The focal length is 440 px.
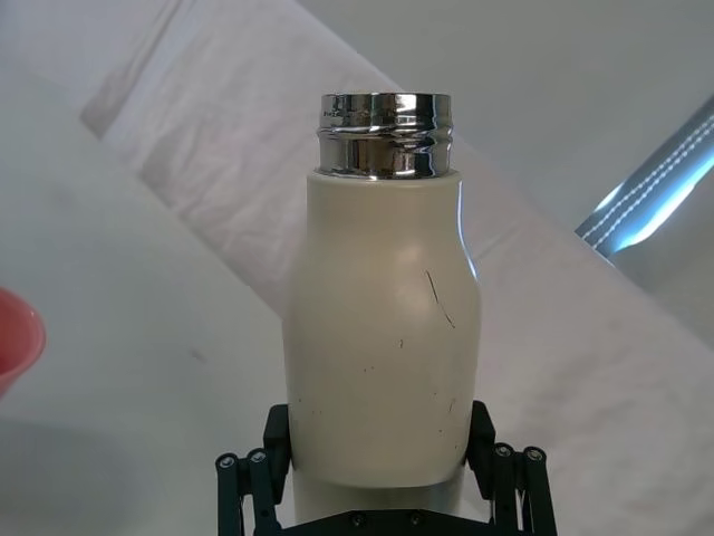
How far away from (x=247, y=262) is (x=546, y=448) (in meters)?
0.47

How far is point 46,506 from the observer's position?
0.771 ft

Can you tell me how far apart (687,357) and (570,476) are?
196 millimetres

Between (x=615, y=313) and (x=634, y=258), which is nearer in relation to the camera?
(x=615, y=313)

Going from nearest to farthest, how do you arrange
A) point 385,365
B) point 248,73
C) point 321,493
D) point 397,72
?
point 385,365, point 321,493, point 248,73, point 397,72

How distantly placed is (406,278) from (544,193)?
0.69 metres

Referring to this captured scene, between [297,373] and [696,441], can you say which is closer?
[297,373]

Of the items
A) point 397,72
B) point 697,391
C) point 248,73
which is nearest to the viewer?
point 697,391

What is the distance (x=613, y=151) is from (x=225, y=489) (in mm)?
767

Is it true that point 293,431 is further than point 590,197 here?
No

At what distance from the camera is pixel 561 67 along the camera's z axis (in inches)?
28.28

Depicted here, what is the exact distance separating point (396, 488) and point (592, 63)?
0.78 meters

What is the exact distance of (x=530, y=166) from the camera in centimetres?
74.3

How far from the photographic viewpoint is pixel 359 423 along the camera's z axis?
13.9 cm

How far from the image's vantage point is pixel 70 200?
0.46 meters

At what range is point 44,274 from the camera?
36.1 cm

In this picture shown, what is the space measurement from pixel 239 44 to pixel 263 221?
0.795 ft

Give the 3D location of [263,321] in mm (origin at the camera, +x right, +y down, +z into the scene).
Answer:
(-116, 55, 529)

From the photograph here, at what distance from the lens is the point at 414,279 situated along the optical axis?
126 millimetres

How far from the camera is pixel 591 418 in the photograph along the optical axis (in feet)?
1.72

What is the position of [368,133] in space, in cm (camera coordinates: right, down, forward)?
(0.2, -3.8, 11.9)

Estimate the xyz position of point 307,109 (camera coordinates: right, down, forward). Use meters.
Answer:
(-0.070, -0.217, 0.578)

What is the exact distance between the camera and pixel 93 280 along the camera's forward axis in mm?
392
